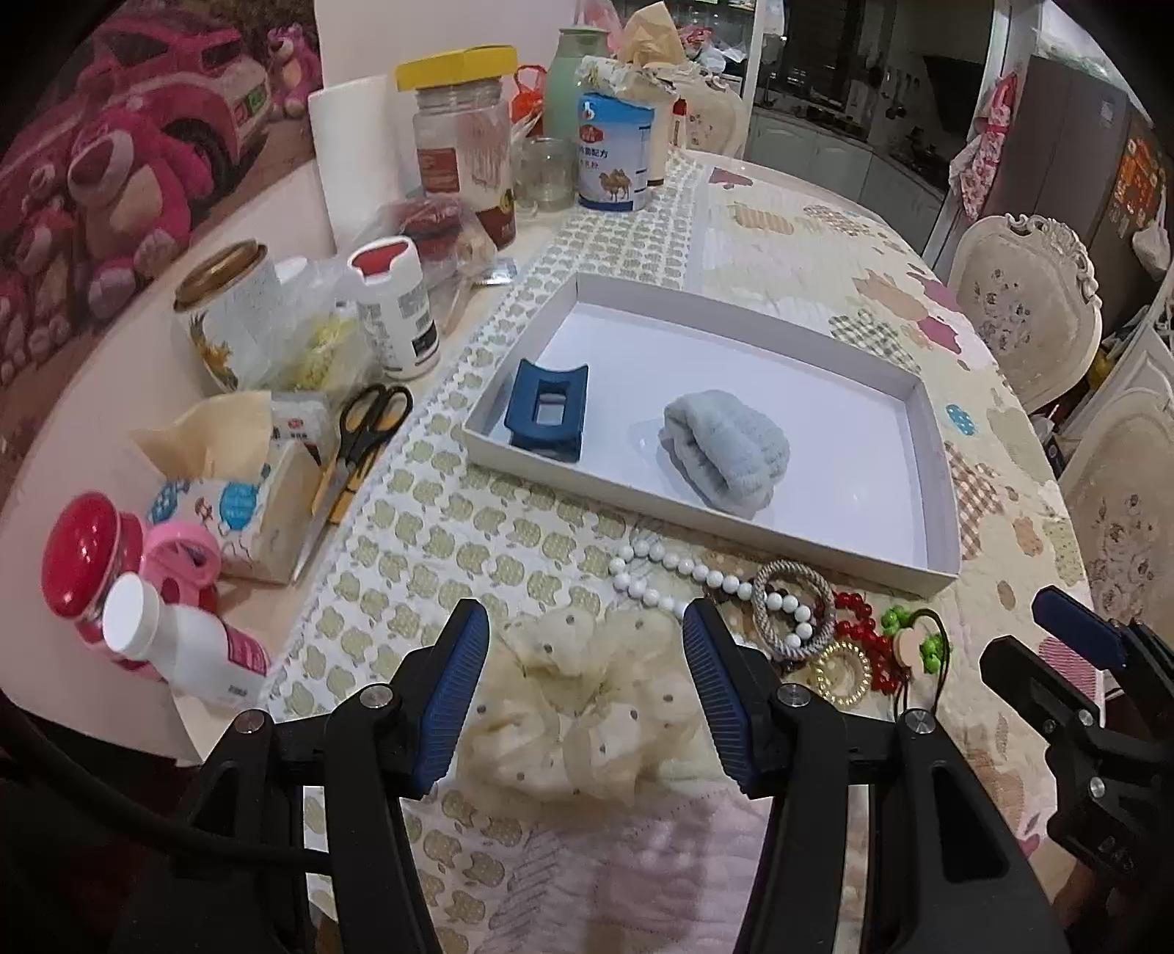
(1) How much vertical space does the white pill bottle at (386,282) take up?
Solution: It stands 4.0 inches high.
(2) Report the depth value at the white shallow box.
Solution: The depth is 11.2 inches.
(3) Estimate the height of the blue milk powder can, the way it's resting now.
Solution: It stands 6.1 inches high.
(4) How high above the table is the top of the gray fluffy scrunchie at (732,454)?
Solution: Its top is 1.8 inches up.
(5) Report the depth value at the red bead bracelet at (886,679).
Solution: The camera is 8.2 inches from the red bead bracelet at (886,679).
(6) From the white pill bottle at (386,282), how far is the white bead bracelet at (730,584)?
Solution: Approximately 11.5 inches.
